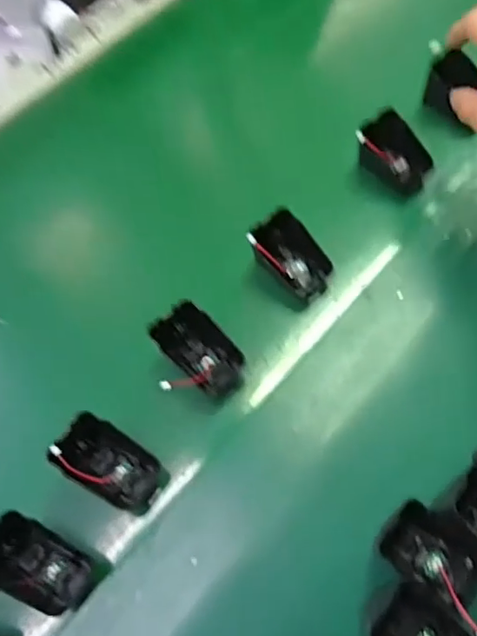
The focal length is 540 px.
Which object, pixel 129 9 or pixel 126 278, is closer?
pixel 129 9

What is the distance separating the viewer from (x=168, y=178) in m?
0.808

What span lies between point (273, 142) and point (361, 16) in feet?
0.735

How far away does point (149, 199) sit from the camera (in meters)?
0.796

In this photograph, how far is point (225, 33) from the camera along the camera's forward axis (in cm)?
78.6

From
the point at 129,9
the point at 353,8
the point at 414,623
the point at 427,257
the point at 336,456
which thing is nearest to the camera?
the point at 414,623

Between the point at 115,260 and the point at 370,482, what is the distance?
19.38 inches

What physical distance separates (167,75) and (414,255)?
0.446m

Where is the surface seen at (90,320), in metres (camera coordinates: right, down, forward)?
(-0.201, 0.009, 0.772)

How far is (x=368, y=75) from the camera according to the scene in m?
0.905

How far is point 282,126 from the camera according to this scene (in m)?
0.878

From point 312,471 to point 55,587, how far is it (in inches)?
8.27

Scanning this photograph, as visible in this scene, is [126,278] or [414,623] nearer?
[414,623]

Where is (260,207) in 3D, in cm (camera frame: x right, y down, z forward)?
(3.9, -17.2, 90.1)

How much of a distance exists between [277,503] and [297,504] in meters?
0.017

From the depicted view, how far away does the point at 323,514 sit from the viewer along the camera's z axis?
1.399 ft

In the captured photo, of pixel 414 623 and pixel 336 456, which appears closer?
pixel 414 623

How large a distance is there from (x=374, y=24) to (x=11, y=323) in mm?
691

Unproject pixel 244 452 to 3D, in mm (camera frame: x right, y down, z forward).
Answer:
(6, 111, 427)

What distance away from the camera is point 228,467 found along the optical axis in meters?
0.423

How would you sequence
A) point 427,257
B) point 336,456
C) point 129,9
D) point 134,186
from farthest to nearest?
1. point 134,186
2. point 129,9
3. point 427,257
4. point 336,456

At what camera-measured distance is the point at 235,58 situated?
80.7cm

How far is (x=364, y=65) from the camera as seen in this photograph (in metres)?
0.898
